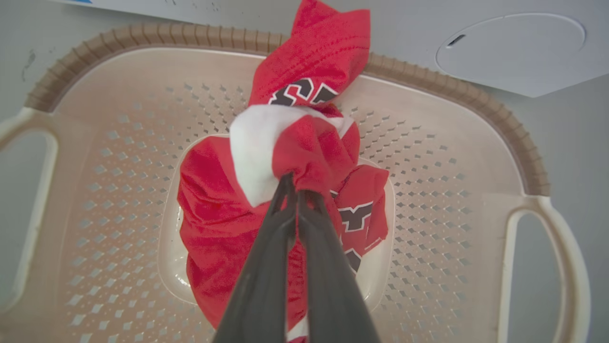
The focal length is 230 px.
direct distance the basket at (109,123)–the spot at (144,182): 0.069 meters
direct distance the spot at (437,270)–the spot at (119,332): 0.268 meters
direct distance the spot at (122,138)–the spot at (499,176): 0.273 meters
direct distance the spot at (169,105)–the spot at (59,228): 0.110 meters
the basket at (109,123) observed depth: 0.157 meters
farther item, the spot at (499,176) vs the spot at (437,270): the spot at (437,270)
